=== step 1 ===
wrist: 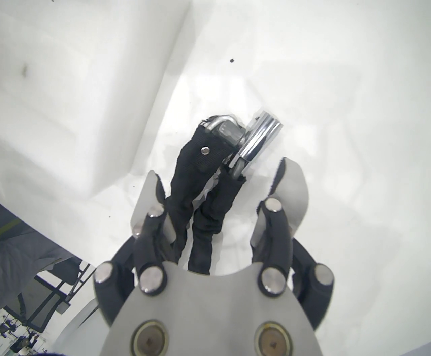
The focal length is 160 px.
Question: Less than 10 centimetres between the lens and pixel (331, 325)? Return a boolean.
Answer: False

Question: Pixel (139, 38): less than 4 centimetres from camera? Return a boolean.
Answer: False

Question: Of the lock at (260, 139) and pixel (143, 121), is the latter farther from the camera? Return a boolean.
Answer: True

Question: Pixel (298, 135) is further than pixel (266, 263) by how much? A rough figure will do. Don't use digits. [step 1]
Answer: Six centimetres

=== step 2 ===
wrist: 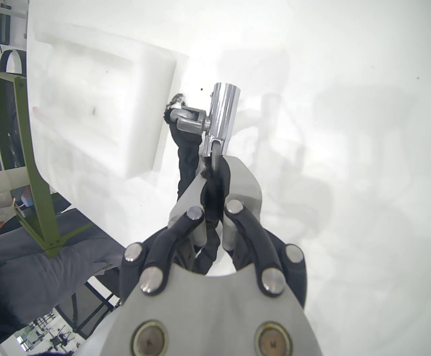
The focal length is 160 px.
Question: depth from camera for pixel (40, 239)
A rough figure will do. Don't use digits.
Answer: Sixty centimetres

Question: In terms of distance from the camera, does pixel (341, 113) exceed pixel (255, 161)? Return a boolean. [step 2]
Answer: False

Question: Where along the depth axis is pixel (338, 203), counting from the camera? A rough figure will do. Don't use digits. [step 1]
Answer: Fourteen centimetres

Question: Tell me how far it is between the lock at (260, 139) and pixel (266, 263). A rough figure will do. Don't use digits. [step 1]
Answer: Eight centimetres

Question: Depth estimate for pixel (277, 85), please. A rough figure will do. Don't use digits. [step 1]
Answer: Eleven centimetres

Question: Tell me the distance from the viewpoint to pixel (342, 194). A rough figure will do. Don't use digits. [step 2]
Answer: Sixteen centimetres

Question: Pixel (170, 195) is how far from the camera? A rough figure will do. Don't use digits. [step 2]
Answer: Twenty-five centimetres

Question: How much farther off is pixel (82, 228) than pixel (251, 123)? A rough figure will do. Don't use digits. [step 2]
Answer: Fifty-eight centimetres

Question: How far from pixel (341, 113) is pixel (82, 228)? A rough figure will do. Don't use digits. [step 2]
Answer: One hundred three centimetres

